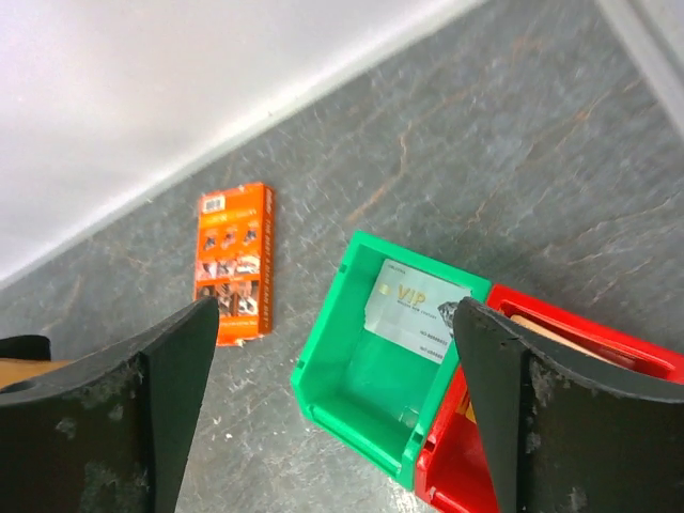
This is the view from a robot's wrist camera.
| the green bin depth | 402 mm |
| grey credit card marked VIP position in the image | (419, 311) |
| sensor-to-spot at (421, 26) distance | 461 mm |
